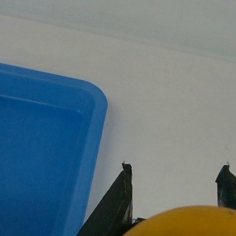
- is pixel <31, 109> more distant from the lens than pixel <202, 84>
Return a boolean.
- false
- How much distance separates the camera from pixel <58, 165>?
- roughly 31.6 cm
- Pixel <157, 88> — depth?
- roughly 43.0 cm
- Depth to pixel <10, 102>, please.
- roughly 36.3 cm
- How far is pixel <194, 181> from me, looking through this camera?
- roughly 33.3 cm
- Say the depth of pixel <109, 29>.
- roughly 52.1 cm
